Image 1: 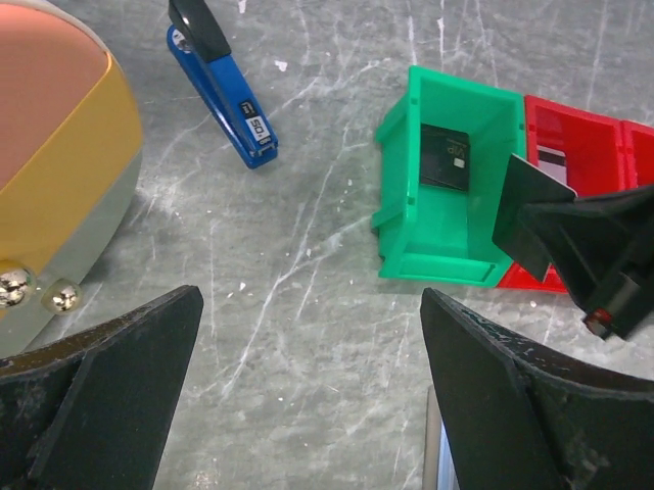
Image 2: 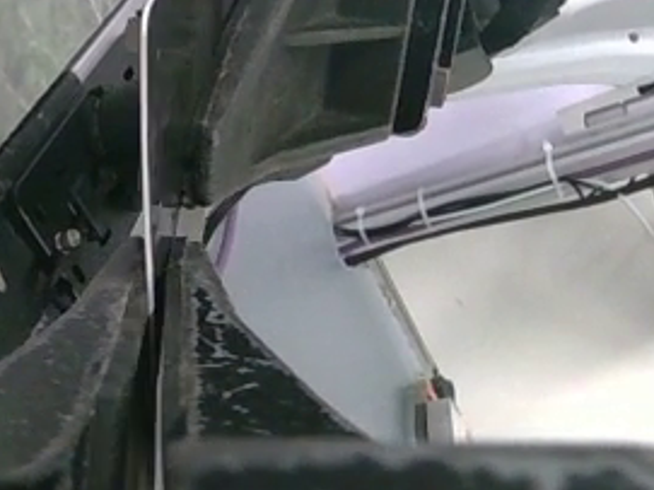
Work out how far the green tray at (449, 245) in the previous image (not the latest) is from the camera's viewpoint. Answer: 16.3 inches
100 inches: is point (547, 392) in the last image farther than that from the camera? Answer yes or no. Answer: no
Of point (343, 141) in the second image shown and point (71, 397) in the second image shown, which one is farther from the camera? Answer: point (343, 141) in the second image shown
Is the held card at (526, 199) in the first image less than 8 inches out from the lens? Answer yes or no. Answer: no
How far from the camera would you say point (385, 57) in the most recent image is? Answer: 7.9 inches
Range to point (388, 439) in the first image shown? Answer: 14.2 inches
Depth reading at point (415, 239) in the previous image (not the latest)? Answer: 15.9 inches
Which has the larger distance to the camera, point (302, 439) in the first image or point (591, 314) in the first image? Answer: point (302, 439) in the first image
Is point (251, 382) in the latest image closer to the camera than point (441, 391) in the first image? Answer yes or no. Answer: yes
